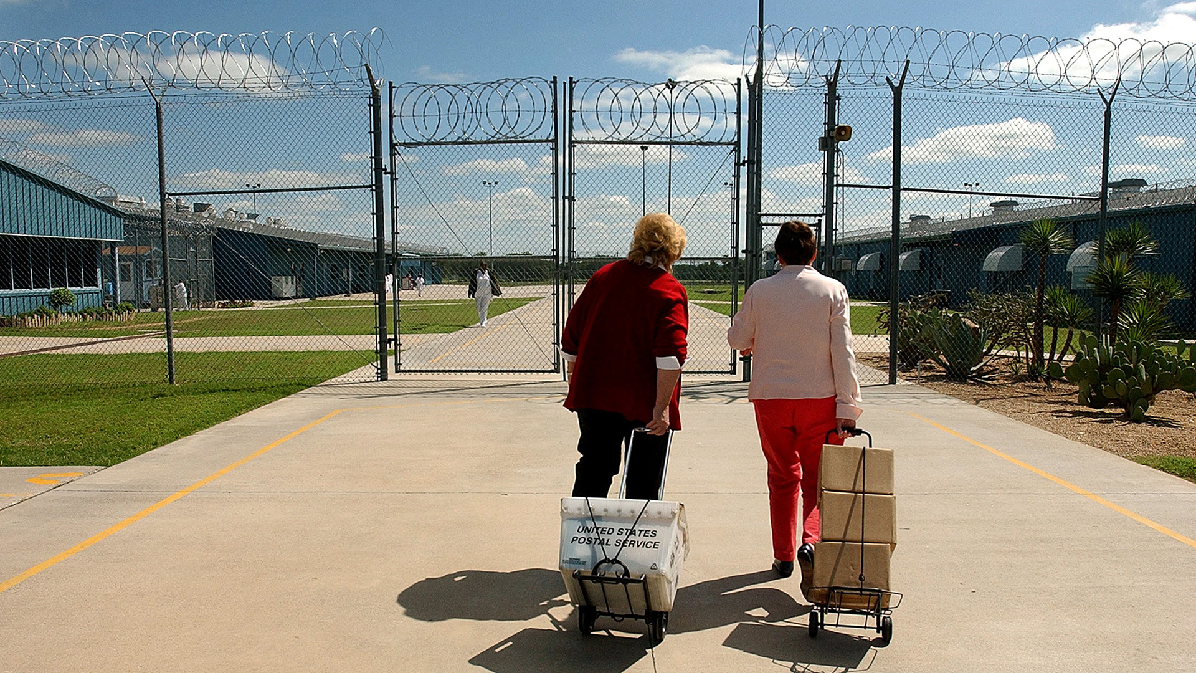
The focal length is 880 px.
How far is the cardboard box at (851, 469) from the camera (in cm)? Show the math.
Endpoints: (818, 467), (893, 472)
True span ~ 33.3 cm
Apparent span = sqrt((893 - 818)**2 + (472 - 467)**2) = 75 px
Depth = focal length * true span / apparent span = 880 * 33.3 / 75 = 390.7 cm
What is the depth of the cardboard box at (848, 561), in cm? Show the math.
Endpoints: (813, 563), (890, 567)
True span ~ 33.6 cm
Apparent span = sqrt((890 - 813)**2 + (567 - 563)**2) = 77 px
Depth = focal length * true span / apparent span = 880 * 33.6 / 77 = 384.0 cm
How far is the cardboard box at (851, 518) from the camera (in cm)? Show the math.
Endpoints: (819, 515), (896, 519)
True span ~ 34.0 cm
Apparent span = sqrt((896 - 819)**2 + (519 - 515)**2) = 77 px
Depth = focal length * true span / apparent span = 880 * 34.0 / 77 = 388.6 cm
